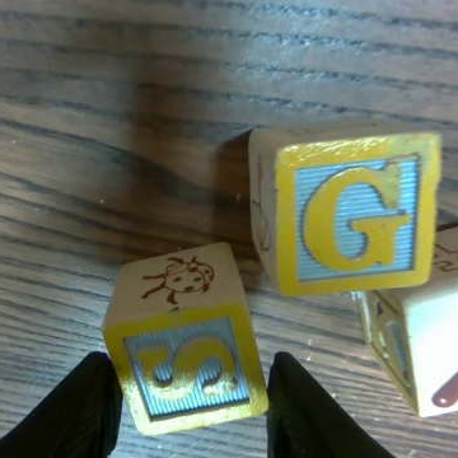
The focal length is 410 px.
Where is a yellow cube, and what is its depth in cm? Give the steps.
Position in the image: (176, 328)
Endpoints: (111, 357), (249, 326)
Apparent size = √((249 - 111)² + (357 - 326)²) = 141 px
True size ≈ 2.7 cm
Depth = focal length · true size / apparent size = 410 · 2.7 / 141 = 7.9 cm
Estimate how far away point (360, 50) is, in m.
0.10
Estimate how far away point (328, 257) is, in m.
0.08
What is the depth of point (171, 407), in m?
0.08
